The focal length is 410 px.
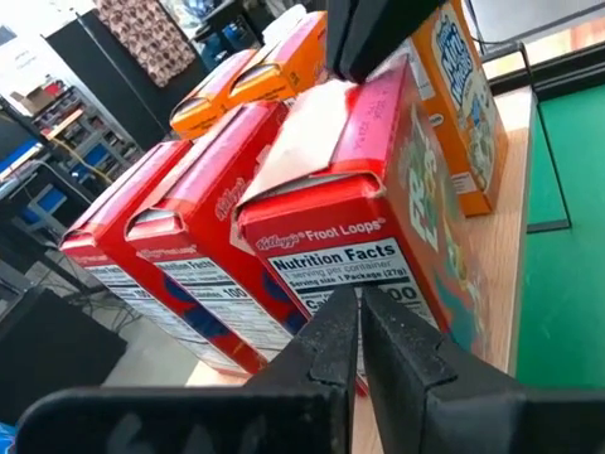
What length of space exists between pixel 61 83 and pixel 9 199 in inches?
103.76

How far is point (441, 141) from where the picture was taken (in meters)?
0.197

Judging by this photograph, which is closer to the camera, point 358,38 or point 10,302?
point 358,38

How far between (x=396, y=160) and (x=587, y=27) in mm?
646

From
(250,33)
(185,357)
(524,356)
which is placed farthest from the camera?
(250,33)

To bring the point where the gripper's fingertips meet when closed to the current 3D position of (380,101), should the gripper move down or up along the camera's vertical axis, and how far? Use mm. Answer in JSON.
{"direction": "up", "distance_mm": 56}

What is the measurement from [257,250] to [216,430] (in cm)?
7.4

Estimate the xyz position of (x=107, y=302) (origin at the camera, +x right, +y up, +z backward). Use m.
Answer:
(-1.378, -0.533, -2.942)

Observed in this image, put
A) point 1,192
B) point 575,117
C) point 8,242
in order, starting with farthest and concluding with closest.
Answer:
point 8,242 > point 1,192 > point 575,117

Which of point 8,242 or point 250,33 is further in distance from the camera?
point 250,33

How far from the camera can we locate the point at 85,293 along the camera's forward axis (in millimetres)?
2902

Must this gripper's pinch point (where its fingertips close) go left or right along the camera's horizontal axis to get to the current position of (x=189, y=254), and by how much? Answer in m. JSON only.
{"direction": "left", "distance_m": 0.053}

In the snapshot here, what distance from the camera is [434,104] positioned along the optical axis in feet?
0.605

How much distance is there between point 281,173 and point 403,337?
51mm

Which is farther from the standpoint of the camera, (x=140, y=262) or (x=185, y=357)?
(x=185, y=357)

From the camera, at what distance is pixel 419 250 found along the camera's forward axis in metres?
0.101

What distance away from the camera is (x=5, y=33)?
14.117ft

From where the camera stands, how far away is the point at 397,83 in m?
0.121

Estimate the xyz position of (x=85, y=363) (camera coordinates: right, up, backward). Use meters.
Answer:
(-1.148, -0.724, -2.190)

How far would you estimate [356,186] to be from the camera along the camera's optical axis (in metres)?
0.090

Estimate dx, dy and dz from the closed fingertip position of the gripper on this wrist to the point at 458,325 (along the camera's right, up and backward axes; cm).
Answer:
(3.2, -1.0, -1.3)

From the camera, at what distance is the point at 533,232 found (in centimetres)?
37.7

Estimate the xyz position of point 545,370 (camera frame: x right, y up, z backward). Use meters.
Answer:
(0.179, -0.105, -0.289)

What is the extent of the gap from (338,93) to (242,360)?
0.510 ft

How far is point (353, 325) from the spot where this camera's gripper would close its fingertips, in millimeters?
29

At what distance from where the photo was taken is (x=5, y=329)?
1962 mm

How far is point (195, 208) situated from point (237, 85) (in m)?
0.119
